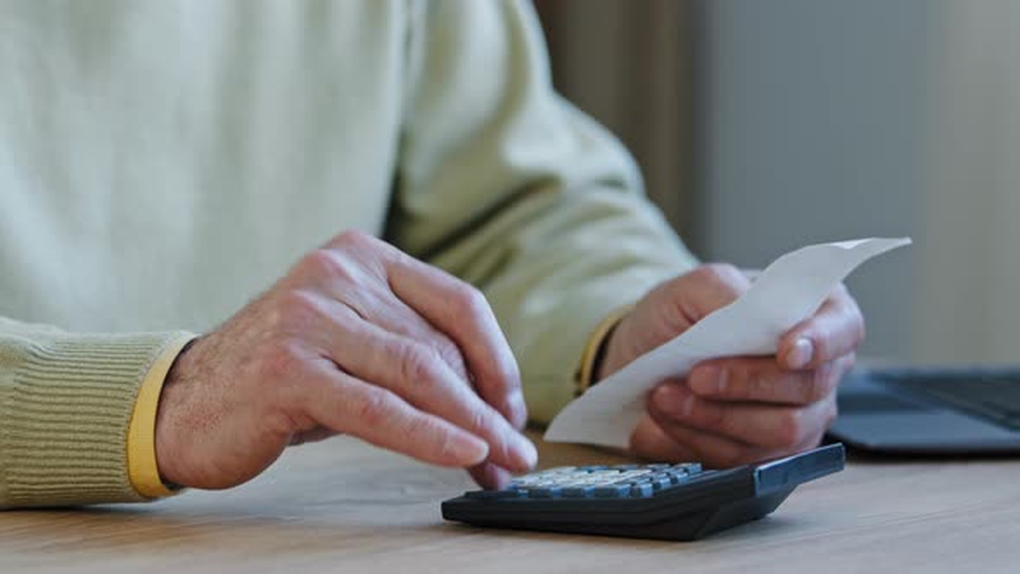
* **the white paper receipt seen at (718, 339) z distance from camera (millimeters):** 1015
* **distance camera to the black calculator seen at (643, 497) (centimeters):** 84.5
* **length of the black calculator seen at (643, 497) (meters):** 0.156
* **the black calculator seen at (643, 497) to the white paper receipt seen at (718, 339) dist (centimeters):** 18.5
